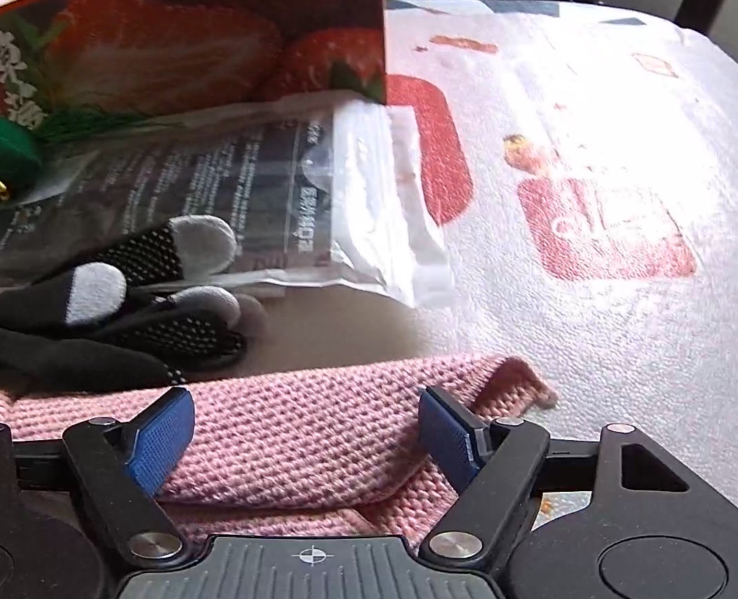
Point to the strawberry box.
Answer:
(194, 37)

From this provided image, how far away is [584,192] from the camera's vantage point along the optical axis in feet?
0.895

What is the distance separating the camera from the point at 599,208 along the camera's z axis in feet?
0.865

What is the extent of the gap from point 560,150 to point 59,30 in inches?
12.77

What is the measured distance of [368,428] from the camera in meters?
0.140

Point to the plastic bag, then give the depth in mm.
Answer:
(317, 209), 217 mm

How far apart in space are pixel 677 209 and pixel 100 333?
311 millimetres

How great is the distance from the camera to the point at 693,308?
0.217m

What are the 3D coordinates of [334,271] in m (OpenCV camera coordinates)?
(-0.014, -0.011, 0.199)

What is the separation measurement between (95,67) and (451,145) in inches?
9.09

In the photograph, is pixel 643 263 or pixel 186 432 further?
pixel 643 263

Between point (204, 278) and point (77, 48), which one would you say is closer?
point (204, 278)

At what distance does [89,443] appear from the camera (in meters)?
0.079

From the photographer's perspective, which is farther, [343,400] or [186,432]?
[343,400]

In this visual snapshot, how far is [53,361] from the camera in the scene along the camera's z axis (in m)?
0.171

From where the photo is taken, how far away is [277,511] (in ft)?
0.438

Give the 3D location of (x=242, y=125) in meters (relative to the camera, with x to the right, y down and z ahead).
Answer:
(-0.070, -0.099, 0.271)

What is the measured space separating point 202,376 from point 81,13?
0.749 ft

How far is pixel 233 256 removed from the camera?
0.659 feet
